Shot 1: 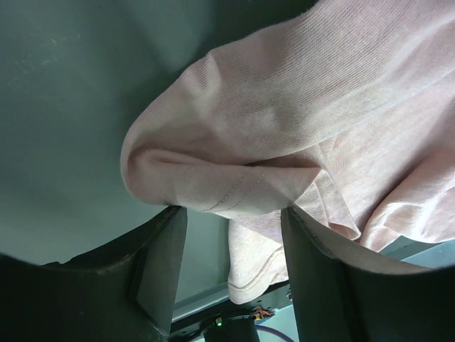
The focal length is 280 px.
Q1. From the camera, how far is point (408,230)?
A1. About 249 mm.

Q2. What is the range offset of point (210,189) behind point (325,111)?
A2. About 25 mm.

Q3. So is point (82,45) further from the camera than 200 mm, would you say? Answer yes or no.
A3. No.

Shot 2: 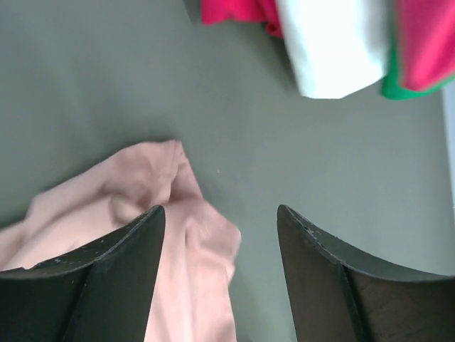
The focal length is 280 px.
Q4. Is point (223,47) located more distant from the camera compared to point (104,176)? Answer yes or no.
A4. Yes.

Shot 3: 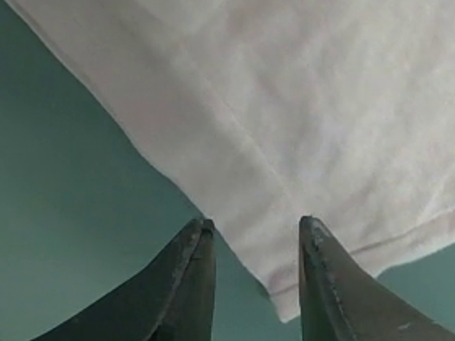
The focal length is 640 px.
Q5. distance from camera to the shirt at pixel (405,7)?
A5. About 147 mm.

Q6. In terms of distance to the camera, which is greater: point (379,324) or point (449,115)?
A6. Point (449,115).

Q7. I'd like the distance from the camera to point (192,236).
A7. About 130 mm.

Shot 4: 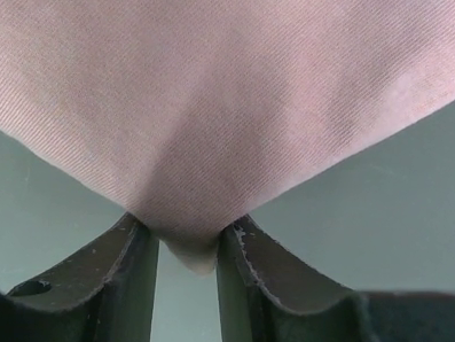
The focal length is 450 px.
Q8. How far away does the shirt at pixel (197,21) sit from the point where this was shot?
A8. About 100 mm.

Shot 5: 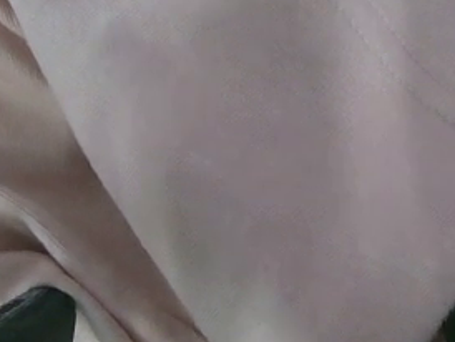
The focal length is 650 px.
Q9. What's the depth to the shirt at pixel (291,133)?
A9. About 127 mm.

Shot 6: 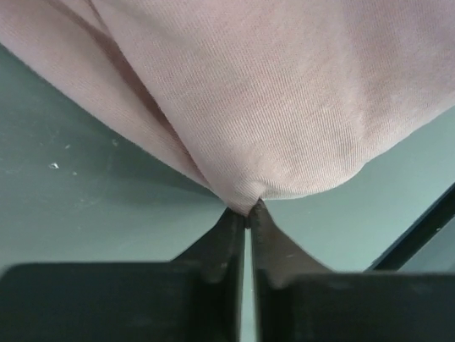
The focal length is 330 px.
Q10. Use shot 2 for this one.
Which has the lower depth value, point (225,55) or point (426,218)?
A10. Point (225,55).

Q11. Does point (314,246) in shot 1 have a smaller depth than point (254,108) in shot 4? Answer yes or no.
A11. Yes.

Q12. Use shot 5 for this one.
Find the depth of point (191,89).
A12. About 126 mm.

